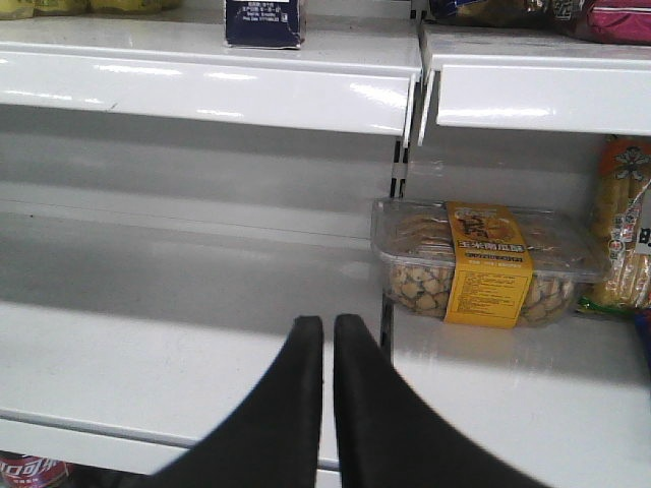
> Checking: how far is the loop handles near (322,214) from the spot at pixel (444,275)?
I can't find the loop handles in this picture.
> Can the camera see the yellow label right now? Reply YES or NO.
YES.
